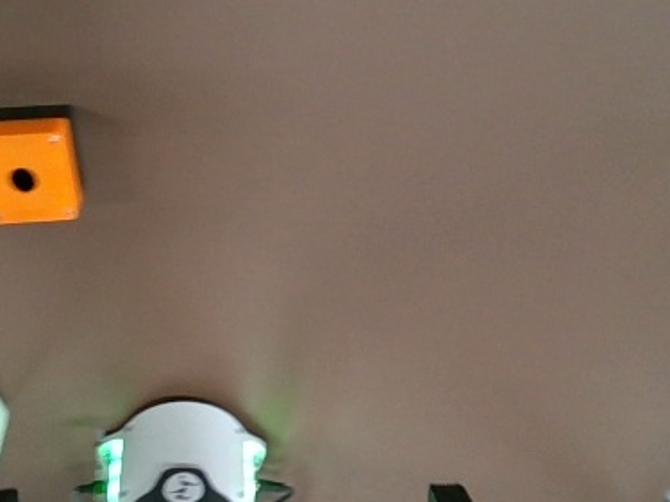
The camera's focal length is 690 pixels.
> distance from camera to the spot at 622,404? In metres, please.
0.880 metres.
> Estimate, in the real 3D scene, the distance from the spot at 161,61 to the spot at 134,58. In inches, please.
0.9 inches.
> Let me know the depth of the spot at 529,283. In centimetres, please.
75.1 centimetres.
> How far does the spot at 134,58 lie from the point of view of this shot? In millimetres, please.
553 millimetres.
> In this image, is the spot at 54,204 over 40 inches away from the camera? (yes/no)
No.
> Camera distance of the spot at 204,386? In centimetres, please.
75.7 centimetres.
